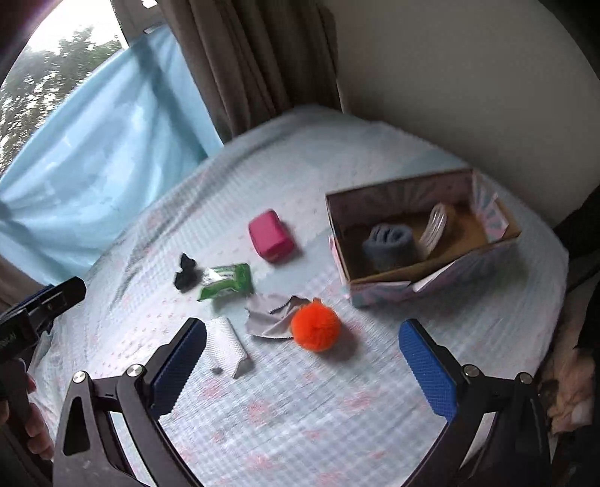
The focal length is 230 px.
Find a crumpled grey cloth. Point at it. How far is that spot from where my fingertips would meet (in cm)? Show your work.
Where the fingertips would meet: at (302, 319), depth ≈ 12.9 cm
Crumpled grey cloth: at (268, 315), depth ≈ 37.9 cm
Forward = object depth − fingertip depth = 37.9 − 12.9 = 25.0 cm
Right of the fingertips ≈ -5.4 cm
Down from the fingertips ≈ 6.4 cm
Distance = √(forward² + right² + down²) = √(25.0² + (-5.4)² + 6.4²) = 26.4 cm
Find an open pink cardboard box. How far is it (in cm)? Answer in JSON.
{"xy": [379, 290], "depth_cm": 29.0}
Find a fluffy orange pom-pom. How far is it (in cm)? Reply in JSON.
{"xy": [315, 327], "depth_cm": 29.7}
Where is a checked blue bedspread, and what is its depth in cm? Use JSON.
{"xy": [300, 412], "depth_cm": 28.7}
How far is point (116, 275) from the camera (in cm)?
54.7
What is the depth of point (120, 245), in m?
0.595
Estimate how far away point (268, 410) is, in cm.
29.8
